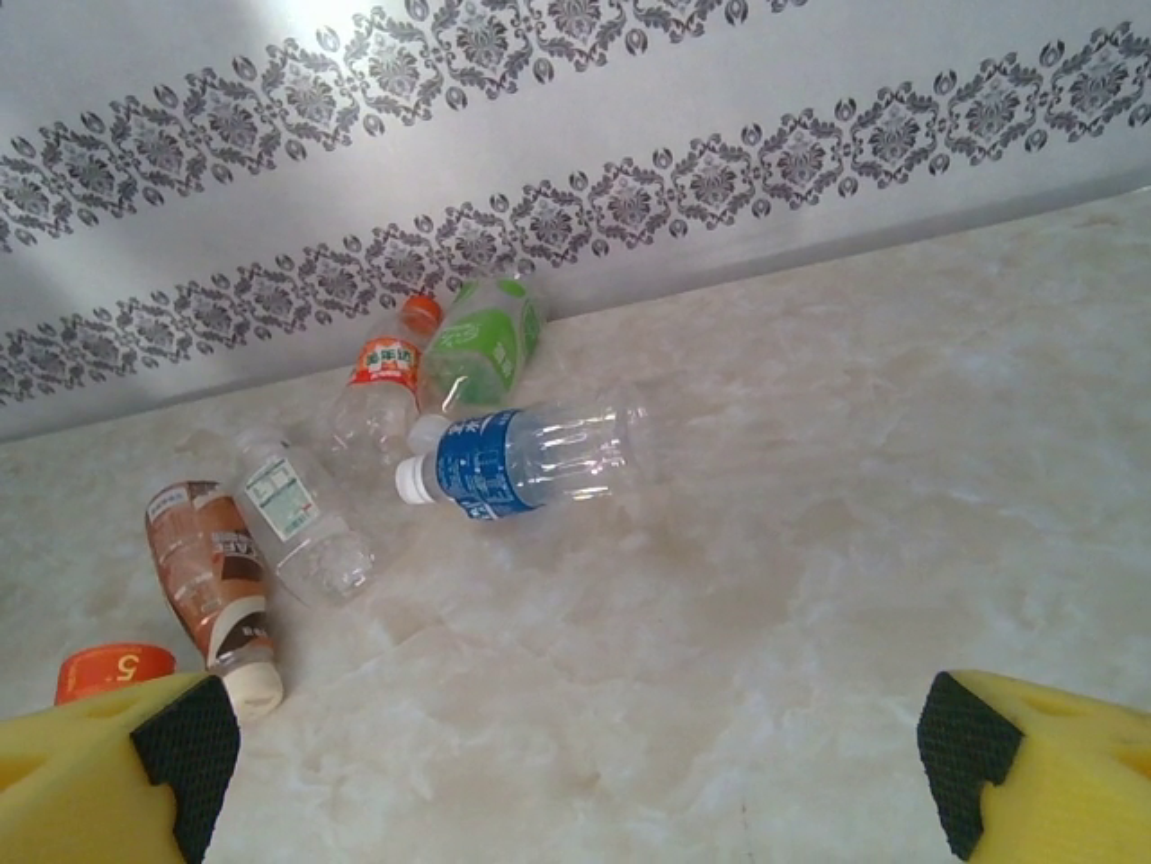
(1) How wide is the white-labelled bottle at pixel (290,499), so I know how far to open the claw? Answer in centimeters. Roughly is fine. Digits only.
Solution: 6
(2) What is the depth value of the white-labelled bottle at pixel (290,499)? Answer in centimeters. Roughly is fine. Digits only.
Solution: 42
